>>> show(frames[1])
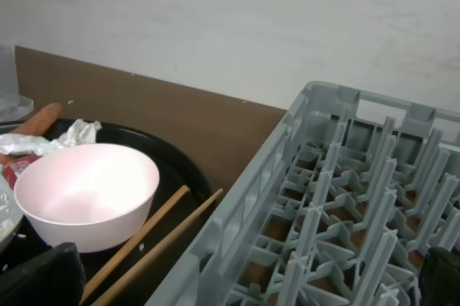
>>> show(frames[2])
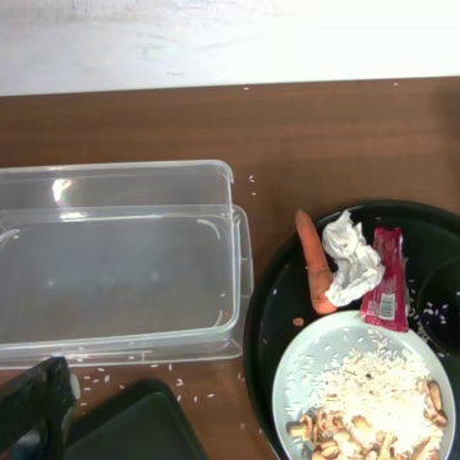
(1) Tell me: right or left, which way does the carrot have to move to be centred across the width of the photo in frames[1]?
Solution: right
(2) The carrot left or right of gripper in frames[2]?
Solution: right
